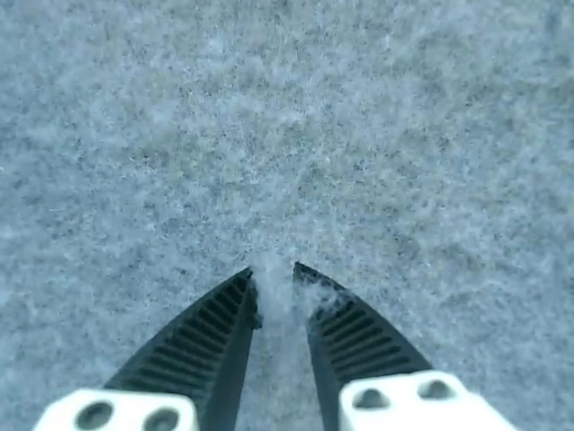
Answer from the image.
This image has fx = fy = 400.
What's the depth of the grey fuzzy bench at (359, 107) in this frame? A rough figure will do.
14cm.
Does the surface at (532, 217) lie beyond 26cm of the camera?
No.
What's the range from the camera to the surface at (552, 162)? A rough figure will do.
13cm.
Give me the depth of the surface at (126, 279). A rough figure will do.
14cm.
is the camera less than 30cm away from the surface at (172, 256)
Yes.
